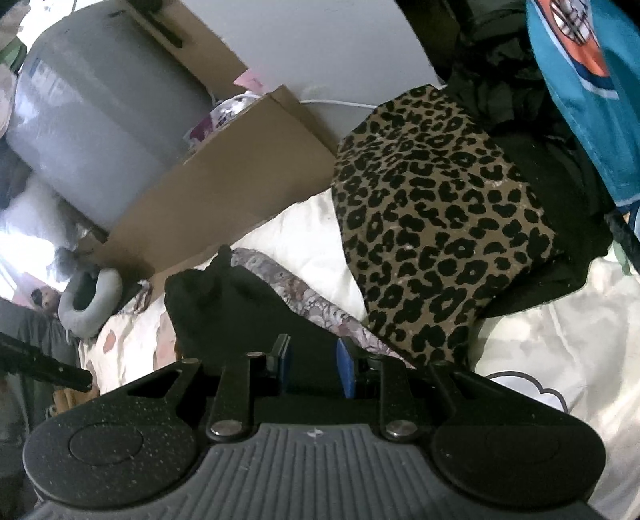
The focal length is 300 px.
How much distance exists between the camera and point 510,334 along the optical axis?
21.6 centimetres

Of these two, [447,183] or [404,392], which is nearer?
[404,392]

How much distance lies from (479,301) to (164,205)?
0.65 meters

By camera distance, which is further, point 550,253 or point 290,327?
point 290,327

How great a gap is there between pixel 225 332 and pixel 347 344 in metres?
0.35

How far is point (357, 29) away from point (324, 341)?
41.1cm

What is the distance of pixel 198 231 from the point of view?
66.9 cm

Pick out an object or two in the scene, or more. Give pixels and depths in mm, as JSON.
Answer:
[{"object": "folded leopard-print garment", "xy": [432, 223], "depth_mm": 259}, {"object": "grey neck pillow", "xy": [90, 301], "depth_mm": 772}]

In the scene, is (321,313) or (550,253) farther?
(321,313)

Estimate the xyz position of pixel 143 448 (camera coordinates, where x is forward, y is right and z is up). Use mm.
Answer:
(45, -35, -35)

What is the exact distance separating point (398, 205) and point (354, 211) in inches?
2.10

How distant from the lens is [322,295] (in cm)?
38.3

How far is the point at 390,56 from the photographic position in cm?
33.3

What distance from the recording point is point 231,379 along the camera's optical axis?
77 millimetres

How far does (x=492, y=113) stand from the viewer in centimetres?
28.6

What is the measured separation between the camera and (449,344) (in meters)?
0.22

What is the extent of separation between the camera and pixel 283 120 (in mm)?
395

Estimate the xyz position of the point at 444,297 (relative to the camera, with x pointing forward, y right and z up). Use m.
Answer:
(0.240, 0.110, -0.022)
